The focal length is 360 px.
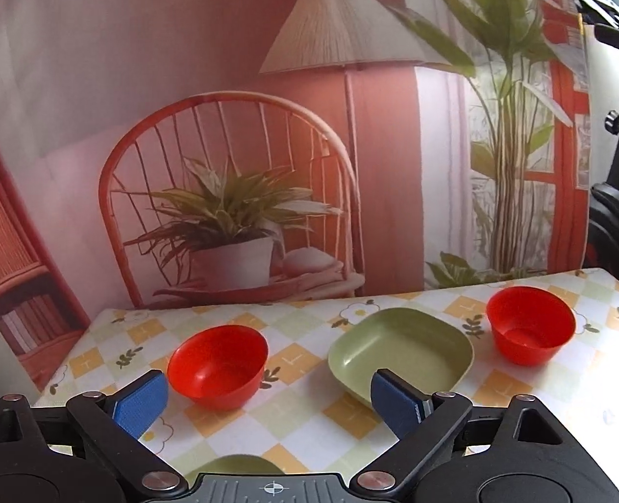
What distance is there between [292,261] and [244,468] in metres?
0.385

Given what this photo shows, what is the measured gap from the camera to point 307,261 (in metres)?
0.625

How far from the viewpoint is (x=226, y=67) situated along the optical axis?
444 millimetres

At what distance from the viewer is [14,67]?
1.185 feet

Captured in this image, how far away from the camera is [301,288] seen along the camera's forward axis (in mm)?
635

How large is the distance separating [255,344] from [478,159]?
465 millimetres

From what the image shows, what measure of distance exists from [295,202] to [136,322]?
325 millimetres

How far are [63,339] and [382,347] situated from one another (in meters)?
0.626

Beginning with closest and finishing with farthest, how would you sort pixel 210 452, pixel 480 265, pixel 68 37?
pixel 210 452 < pixel 68 37 < pixel 480 265

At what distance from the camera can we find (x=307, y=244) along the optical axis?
612mm

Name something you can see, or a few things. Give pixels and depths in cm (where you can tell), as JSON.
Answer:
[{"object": "checked floral tablecloth", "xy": [532, 387]}, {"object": "printed living-room backdrop", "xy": [188, 92], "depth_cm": 45.1}]

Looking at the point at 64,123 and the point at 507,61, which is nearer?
the point at 64,123

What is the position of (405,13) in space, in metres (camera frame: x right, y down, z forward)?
(0.147, -0.345, 0.438)

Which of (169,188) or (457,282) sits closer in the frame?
(169,188)

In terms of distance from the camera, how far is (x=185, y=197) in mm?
532

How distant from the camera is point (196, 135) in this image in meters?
0.484

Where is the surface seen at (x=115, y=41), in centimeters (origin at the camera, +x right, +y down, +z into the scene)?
(-25.3, -29.8, 39.2)

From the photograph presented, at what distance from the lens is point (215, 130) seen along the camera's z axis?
48.6 cm
